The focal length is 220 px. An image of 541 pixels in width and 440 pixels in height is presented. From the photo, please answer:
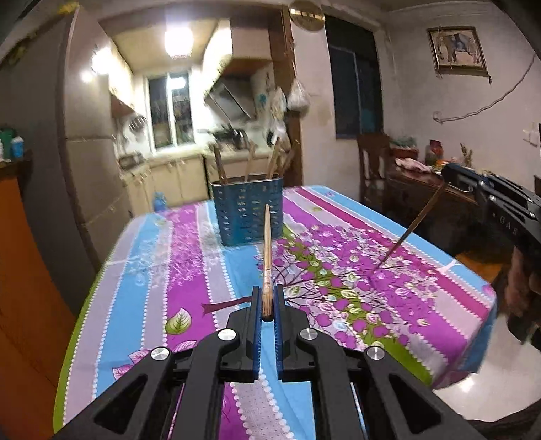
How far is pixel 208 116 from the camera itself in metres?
3.210

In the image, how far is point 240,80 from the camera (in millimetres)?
2110

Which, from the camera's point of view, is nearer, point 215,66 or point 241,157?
point 241,157

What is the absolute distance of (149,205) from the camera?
228.9cm

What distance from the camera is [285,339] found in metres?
0.077

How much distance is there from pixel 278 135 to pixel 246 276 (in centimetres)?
151.9

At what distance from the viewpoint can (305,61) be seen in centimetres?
140.7

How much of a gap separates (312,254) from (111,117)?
4.460 ft

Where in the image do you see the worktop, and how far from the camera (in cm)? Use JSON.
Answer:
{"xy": [150, 262], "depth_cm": 43.6}

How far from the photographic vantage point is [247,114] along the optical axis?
2.260 meters

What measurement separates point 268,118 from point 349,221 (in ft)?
5.842

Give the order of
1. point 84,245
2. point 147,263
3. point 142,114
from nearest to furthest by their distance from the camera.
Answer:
point 147,263 < point 84,245 < point 142,114

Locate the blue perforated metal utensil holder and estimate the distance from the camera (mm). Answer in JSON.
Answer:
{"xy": [247, 214], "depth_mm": 462}

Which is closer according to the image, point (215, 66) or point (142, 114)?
point (215, 66)

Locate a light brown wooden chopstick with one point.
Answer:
(266,248)

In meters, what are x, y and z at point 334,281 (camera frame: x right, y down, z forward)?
(0.111, 0.104, 0.357)

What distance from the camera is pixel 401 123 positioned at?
1982 mm

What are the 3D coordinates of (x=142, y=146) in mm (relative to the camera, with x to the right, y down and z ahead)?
(-2024, -1198, 2912)

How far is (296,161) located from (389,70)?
5.523ft

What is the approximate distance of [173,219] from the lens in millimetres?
668
